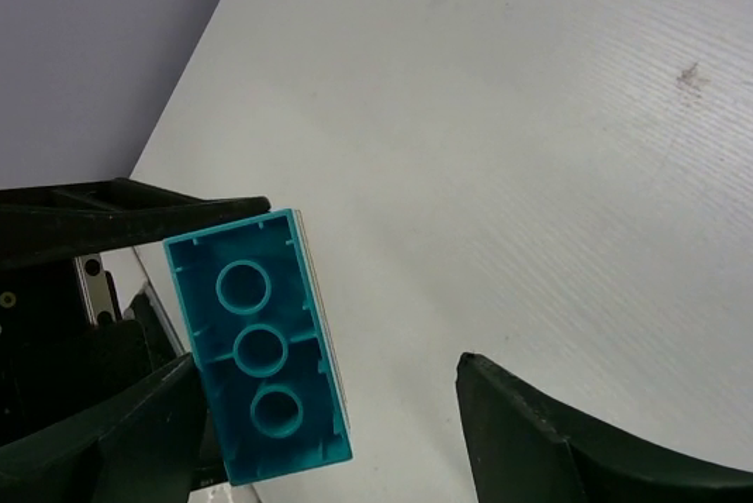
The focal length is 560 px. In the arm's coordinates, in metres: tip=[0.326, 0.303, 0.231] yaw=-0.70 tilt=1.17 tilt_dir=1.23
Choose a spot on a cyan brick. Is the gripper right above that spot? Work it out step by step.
Cyan brick: pixel (259, 352)
Spot straight below the gripper: (331, 362)
Offset right in the image ≈ -0.006 m
Offset up in the image ≈ 0.002 m
Image right, in the arm's axes = (cos(yaw), sin(yaw)) = (cos(-0.70), sin(-0.70)) = (0.765, -0.644)
Image up, in the arm's axes = (-sin(yaw), cos(yaw)) = (0.644, 0.765)
Move = offset right * image right + offset up * image up = -0.006 * (0.765, -0.644) + 0.002 * (0.644, 0.765) = (-0.003, 0.005) m
Target = tip + move = (0.326, 0.303) + (-0.003, 0.005) = (0.323, 0.308) m
Distance to move = sqrt((-0.003)^2 + 0.005^2) = 0.006 m
Lined up (within 0.02 m)? 0.006 < 0.02, so yes
